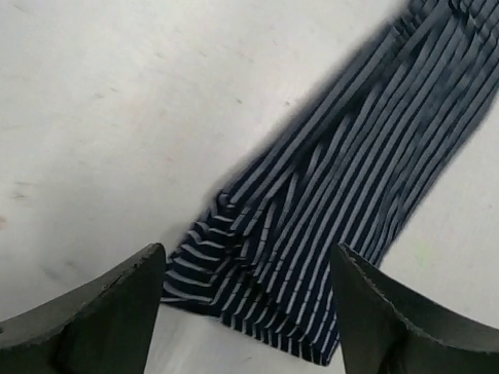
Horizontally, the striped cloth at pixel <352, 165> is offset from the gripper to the right.
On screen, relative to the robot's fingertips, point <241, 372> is lower.
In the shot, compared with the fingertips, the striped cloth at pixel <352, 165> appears higher.
